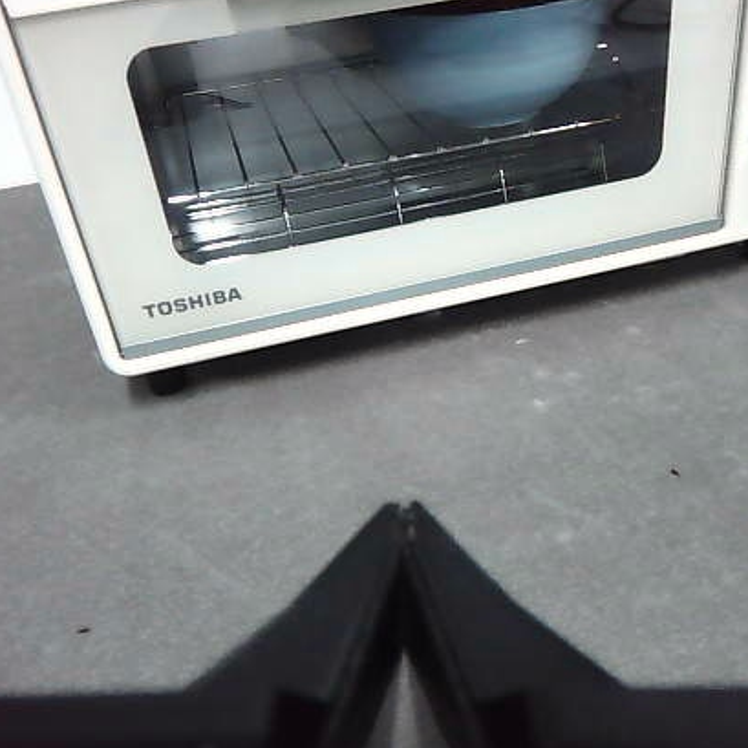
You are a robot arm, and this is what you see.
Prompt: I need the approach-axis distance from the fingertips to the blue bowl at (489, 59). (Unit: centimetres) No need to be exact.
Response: Depth-wise, along the approach, the blue bowl at (489, 59) lies in front of the fingers by 26 centimetres.

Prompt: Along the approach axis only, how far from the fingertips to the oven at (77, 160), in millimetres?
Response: Measured along the approach axis, the fingertips are short of the oven at (77, 160) by 226 millimetres.

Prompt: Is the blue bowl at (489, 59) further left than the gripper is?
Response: nope

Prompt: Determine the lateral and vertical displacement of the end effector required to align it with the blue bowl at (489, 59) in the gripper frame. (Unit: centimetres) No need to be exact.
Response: Aligning the claw with the blue bowl at (489, 59) in gripper coordinates takes 4 centimetres to the right and 7 centimetres up.

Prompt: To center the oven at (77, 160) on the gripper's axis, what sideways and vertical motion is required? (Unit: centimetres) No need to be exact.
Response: Aligning the claw with the oven at (77, 160) in the tool frame takes 13 centimetres to the left and 3 centimetres up.

